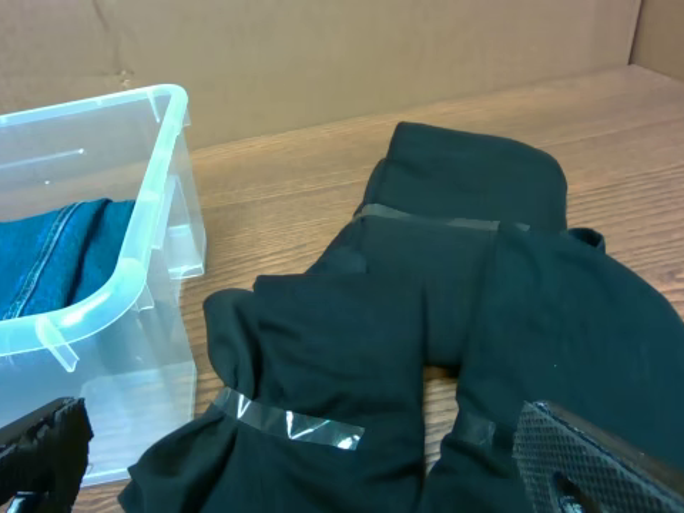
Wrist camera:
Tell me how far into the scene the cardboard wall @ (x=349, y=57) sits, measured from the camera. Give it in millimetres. 582 millimetres
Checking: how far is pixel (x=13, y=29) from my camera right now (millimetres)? 476 millimetres
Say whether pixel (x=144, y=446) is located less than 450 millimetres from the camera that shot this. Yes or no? yes
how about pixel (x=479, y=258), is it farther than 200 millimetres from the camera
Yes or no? yes
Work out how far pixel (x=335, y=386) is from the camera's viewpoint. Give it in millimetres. 240 millimetres
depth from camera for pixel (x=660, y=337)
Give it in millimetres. 241 millimetres
